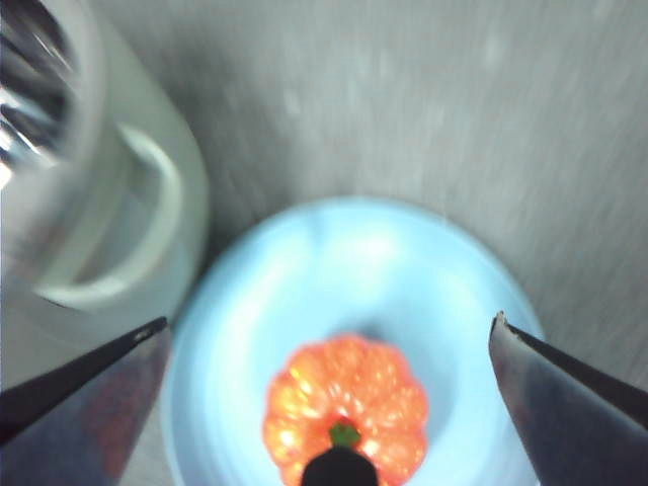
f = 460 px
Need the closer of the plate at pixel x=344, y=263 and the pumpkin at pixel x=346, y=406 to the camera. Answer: Going with the pumpkin.
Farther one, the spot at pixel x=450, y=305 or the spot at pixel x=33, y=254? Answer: I'd go with the spot at pixel x=450, y=305.
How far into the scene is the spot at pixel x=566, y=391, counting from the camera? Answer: Roughly 0.097 metres from the viewpoint.
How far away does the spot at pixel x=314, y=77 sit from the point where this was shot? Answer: I'd say 0.334 metres.
